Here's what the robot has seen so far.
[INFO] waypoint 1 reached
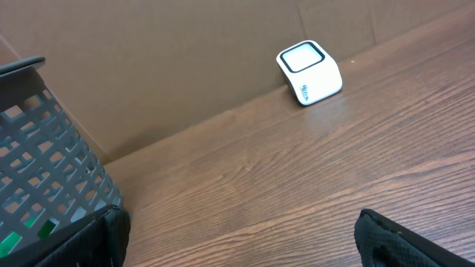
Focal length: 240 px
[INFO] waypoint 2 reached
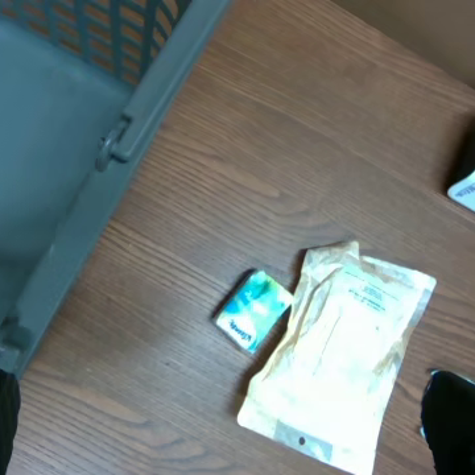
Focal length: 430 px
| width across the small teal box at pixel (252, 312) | 5.1 cm |
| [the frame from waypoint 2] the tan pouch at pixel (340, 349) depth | 43.9 cm |
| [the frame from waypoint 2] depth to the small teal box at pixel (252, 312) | 43.7 cm |
